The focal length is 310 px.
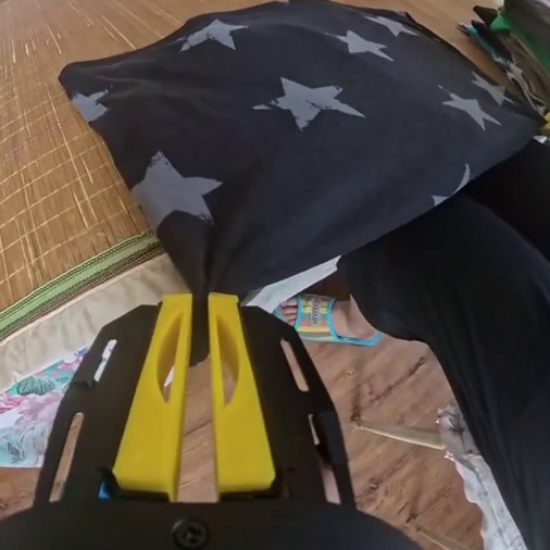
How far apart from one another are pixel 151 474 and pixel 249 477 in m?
0.022

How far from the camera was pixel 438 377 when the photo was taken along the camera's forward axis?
33.80 inches

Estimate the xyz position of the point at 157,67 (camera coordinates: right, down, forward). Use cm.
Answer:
(-11.4, -22.6, 27.2)

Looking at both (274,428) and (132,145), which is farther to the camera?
(132,145)

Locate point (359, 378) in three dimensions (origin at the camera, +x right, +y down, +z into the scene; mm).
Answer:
(240, 278, 815)

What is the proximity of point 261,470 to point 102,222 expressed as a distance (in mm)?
223

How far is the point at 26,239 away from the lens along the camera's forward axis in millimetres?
201

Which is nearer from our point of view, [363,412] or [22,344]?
[22,344]

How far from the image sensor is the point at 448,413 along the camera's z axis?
1.175ft

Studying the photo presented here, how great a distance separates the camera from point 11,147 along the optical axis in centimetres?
23.5

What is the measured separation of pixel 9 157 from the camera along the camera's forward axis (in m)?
0.230

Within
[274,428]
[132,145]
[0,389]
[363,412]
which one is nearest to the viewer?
[274,428]

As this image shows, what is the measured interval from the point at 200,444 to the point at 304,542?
757mm

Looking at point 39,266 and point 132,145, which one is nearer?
point 39,266

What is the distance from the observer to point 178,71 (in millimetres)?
269

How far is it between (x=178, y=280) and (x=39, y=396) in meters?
0.153

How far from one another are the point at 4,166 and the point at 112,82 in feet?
0.487

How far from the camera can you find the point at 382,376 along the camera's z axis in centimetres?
82.8

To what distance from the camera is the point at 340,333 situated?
78.3 cm

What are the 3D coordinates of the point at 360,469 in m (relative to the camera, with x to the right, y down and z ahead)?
(0.262, 0.524, 0.748)

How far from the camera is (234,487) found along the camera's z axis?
0.057 m

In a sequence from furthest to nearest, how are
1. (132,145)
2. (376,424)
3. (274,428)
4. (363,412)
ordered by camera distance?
(363,412) > (376,424) > (132,145) > (274,428)

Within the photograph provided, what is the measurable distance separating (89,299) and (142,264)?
4.8 centimetres
